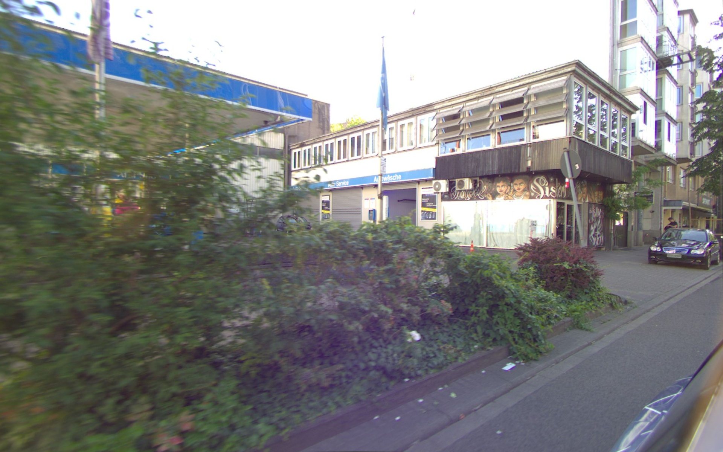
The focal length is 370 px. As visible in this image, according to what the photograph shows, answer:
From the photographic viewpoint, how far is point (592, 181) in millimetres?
18764

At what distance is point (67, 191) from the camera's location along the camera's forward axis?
2.76 m

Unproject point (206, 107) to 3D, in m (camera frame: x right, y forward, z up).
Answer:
(-1.27, 3.15, 0.92)

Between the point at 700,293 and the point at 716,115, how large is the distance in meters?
22.3

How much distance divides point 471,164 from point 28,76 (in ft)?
55.9

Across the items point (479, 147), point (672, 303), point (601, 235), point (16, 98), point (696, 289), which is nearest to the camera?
point (16, 98)

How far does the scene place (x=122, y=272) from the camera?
262 centimetres

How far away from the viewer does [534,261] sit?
6567 millimetres

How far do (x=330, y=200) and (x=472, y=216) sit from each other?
11409mm

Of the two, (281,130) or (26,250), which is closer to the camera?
(26,250)

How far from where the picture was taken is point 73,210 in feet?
7.49

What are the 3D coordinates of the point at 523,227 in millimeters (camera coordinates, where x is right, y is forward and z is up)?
(7594, 17020, -260)

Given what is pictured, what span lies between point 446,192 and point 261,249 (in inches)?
689

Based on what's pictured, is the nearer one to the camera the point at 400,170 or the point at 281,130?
the point at 281,130

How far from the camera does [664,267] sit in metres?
12.6

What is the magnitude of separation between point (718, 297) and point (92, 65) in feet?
36.4

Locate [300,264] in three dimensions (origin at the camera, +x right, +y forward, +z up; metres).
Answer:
(-0.58, 3.82, -0.42)

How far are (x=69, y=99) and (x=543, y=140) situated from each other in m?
16.0

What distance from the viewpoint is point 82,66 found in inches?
78.9

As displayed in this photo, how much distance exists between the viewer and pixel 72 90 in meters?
1.96

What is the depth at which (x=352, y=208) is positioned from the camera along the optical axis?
2507 centimetres

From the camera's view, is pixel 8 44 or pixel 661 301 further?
pixel 661 301

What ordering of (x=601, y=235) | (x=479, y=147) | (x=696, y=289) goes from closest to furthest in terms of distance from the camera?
1. (x=696, y=289)
2. (x=479, y=147)
3. (x=601, y=235)
